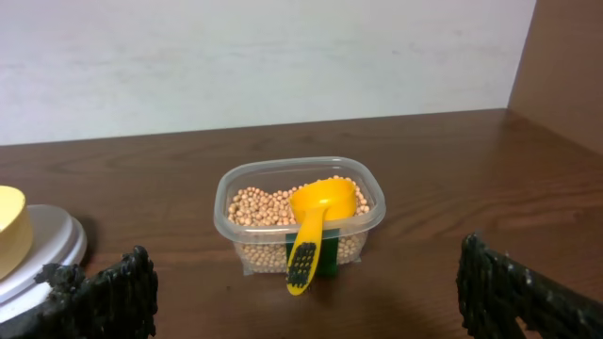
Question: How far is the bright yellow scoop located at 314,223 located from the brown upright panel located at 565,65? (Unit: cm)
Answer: Close to 59.4 centimeters.

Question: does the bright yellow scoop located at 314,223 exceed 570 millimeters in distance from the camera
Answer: No.

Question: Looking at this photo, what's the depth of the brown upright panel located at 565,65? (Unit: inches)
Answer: It's roughly 21.3 inches from the lens.

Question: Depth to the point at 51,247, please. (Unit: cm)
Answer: 29.1 centimeters or so.

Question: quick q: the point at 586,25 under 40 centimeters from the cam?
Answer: No.

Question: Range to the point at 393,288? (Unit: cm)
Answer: Maybe 28.6 centimeters.

